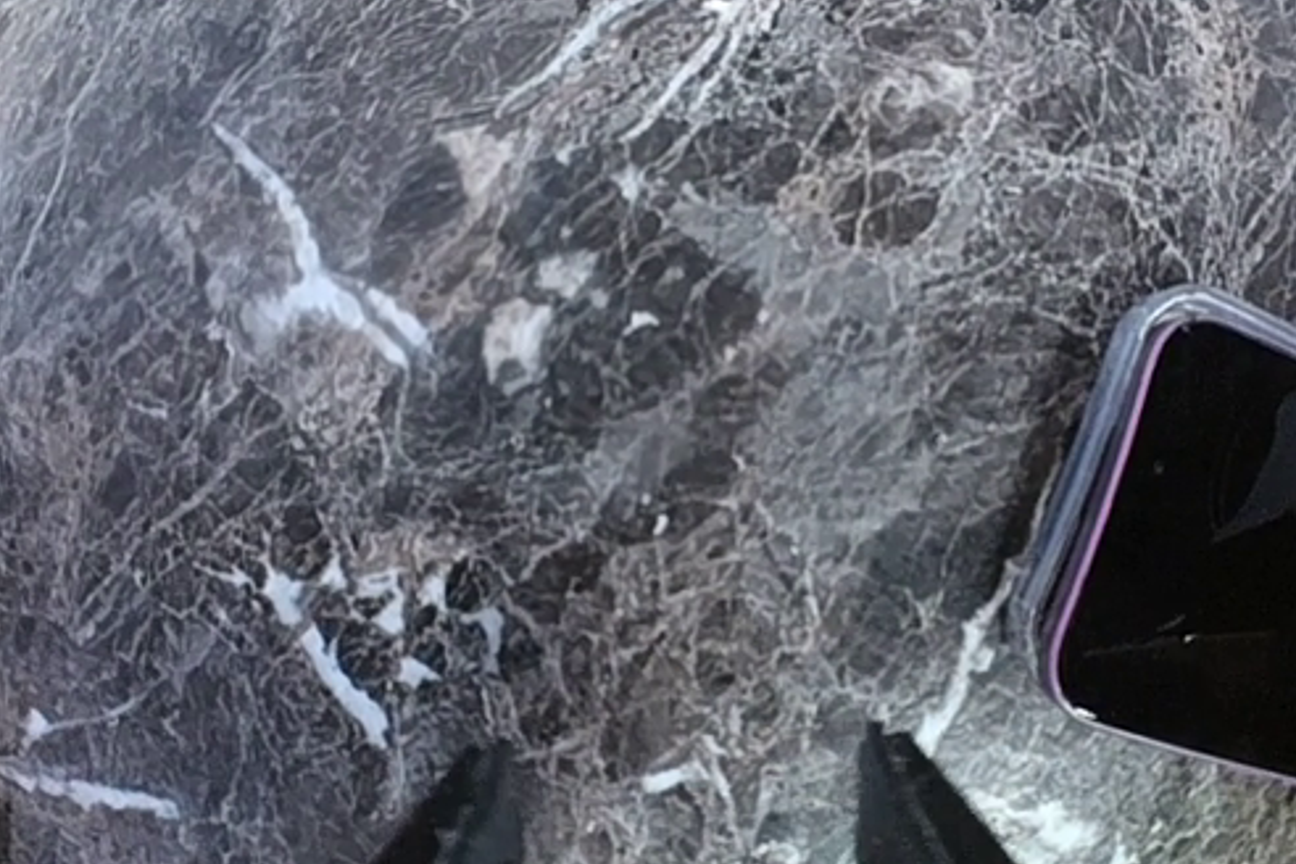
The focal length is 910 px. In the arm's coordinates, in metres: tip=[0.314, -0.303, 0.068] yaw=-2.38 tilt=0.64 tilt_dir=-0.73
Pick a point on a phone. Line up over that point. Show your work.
Phone: at (1278, 580)
Where the gripper would land: (707, 685)
Error right in the picture ≈ 0.099 m
Error up in the picture ≈ 0.012 m
Picture right, in the arm's axes = (cos(yaw), sin(yaw)) = (cos(-2.38), sin(-2.38)) = (-0.724, -0.690)
Picture up, in the arm's axes = (-sin(yaw), cos(yaw)) = (0.690, -0.724)
Move = error right × picture right + error up × picture up = 0.099 × (-0.724, -0.690) + 0.012 × (0.690, -0.724) = (-0.063, -0.077) m
Goal = tip + move = (0.314, -0.303) + (-0.063, -0.077) = (0.251, -0.380) m
Distance to move = √((-0.063)² + (-0.077)²) = 0.099 m
Lined up before moving (within 0.02 m)? 0.099 ≥ 0.02, so no
